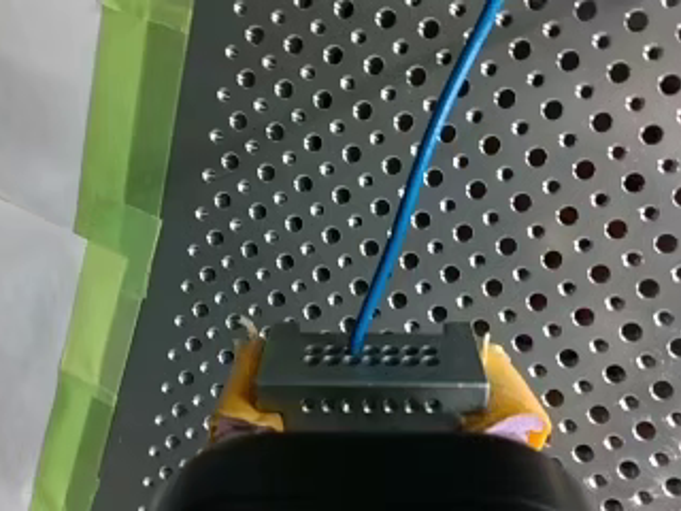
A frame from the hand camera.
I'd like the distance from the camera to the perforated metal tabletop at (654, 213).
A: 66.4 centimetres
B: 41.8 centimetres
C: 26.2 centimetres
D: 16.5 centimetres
C
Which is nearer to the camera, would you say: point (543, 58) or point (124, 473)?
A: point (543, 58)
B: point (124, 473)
A
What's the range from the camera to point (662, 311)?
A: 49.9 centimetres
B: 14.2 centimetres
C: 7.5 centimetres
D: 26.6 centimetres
D
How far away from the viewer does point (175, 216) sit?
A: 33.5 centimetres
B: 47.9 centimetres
A
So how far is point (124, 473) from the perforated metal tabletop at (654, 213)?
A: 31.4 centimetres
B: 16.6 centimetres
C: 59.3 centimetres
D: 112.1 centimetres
A
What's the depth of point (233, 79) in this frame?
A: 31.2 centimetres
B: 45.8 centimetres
A
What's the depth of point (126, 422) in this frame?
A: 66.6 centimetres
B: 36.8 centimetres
B
